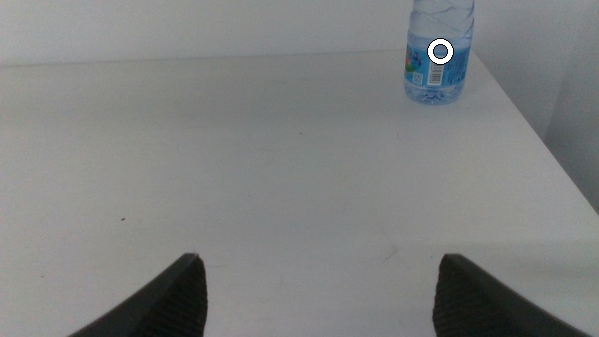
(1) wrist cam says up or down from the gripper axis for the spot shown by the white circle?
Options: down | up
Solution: up
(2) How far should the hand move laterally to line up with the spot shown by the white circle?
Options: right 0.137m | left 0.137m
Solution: right 0.137m
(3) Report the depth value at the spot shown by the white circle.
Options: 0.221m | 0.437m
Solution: 0.437m
